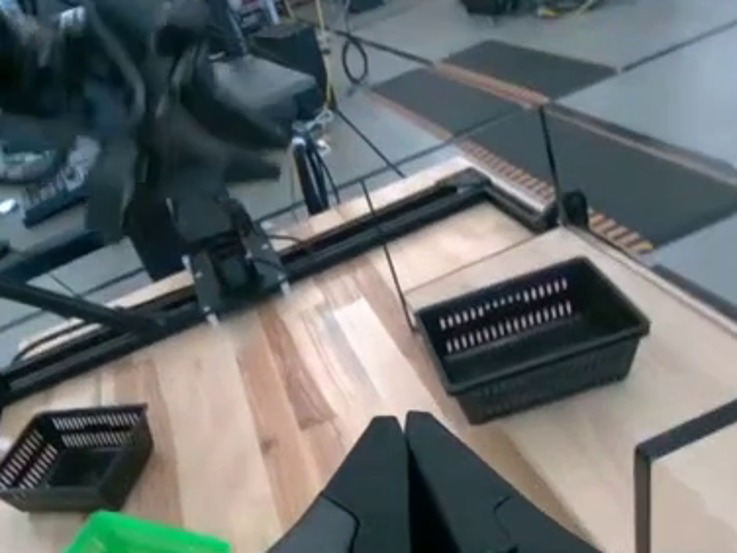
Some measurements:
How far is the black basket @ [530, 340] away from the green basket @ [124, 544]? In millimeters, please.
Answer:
395
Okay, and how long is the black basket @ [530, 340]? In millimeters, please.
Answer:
167
